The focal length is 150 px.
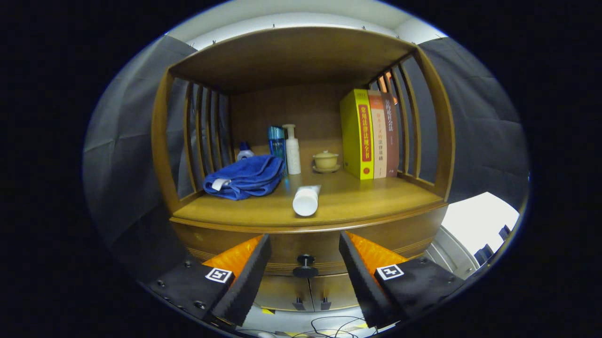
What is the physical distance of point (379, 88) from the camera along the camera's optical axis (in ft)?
1.371

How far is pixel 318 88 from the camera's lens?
20.74 inches

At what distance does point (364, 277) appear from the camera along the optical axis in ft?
0.218

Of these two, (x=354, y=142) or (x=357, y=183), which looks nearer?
(x=357, y=183)

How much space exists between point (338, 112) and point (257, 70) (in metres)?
0.354

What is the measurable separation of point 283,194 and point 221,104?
476 millimetres

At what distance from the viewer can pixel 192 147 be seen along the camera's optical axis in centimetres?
34.3

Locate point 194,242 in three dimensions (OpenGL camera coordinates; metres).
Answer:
(-0.239, -0.169, -0.237)

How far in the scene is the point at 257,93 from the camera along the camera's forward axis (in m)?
0.530

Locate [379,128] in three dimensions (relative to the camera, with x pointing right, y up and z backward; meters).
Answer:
(0.212, 0.154, -0.386)

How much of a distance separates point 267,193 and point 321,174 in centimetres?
23.3

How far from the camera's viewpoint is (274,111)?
54.9cm

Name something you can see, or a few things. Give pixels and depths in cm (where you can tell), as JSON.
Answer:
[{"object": "closed wooden drawer", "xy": [325, 244], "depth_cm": 22.0}, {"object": "small white-and-blue bottle", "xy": [244, 151], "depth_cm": 53.9}, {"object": "brown cabinet", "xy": [162, 141]}, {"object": "white pump bottle", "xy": [292, 149], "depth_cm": 53.5}, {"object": "folded blue towel", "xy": [245, 177], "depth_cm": 34.4}, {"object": "saucer", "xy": [326, 171], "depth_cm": 51.8}]

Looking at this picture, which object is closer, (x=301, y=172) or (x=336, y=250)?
(x=336, y=250)

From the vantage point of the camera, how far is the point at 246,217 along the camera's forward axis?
9.93 inches

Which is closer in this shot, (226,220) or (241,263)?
(241,263)

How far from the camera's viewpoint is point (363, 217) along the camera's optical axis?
225mm

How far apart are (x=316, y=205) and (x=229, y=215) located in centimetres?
16.5
